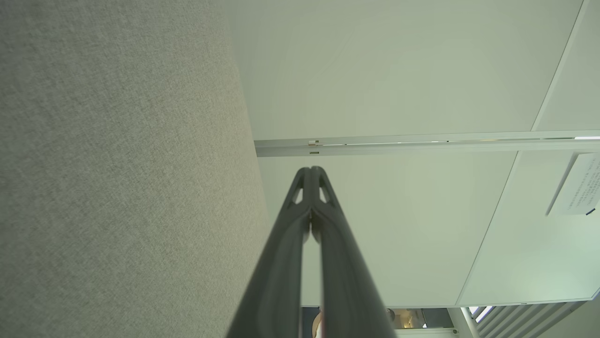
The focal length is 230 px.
Is it the case that the silver rail @ <398, 142> is closer to the camera than the surface at <355, 35>? Answer yes or no.
Answer:
no
How far does the camera sit from the surface at <357, 26>?
Answer:
63 cm
From the camera's point of view, is the surface at <112, 104> more than 40 cm away? Answer yes or no.
Answer:
no
Which one is deeper in the image, the surface at <492, 70> or the surface at <375, 176>?
Answer:
the surface at <375, 176>
closer to camera: the surface at <555, 157> or the surface at <151, 253>?
Answer:
the surface at <151, 253>
